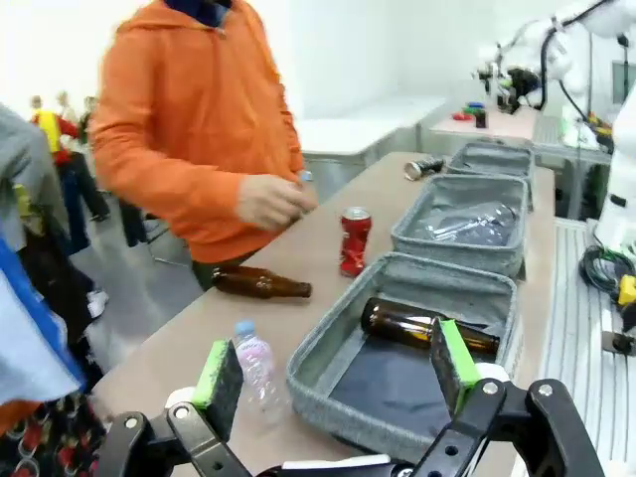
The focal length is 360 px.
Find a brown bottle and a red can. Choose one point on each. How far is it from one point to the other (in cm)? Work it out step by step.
Brown bottle: pixel (233, 278), depth ≈ 64.4 cm
Red can: pixel (356, 219), depth ≈ 60.4 cm
Offset in the image plane ≈ 24.3 cm
Depth offset = 64.4 − 60.4 = 4.0 cm
Straight-line distance = √(offset in the image plane² + depth offset²) = √(24.3² + 4.0²) = 24.6 cm
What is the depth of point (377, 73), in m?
2.87
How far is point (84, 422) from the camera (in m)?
0.55
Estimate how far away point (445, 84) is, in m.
3.06
